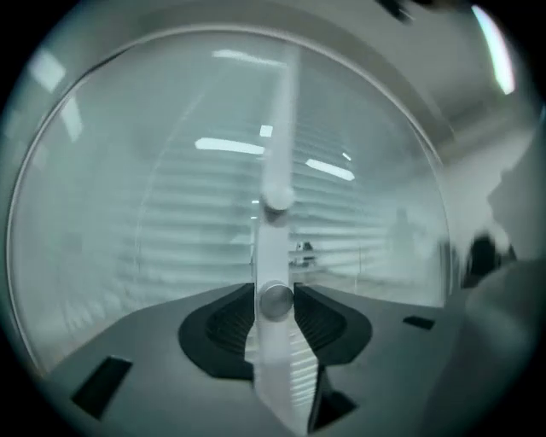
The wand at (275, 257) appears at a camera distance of 0.12 metres.
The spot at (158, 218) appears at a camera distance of 0.13 metres.
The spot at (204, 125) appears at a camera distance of 0.17 metres.
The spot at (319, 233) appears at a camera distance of 0.18 metres.
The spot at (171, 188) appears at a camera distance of 0.14 metres.
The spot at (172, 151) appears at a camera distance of 0.15 metres.
